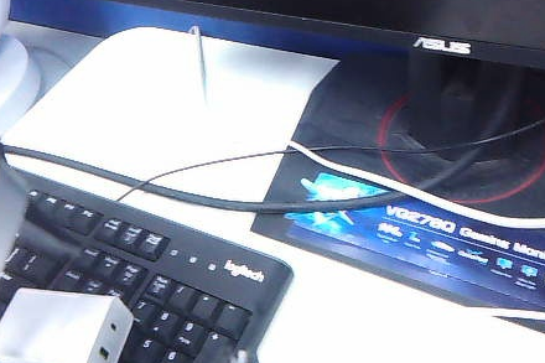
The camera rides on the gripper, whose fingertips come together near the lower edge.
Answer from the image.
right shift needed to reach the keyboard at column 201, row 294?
Nope
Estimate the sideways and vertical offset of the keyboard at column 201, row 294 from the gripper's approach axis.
Left: 5.3 cm; down: 19.7 cm
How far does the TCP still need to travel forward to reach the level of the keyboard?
About 19.7 cm
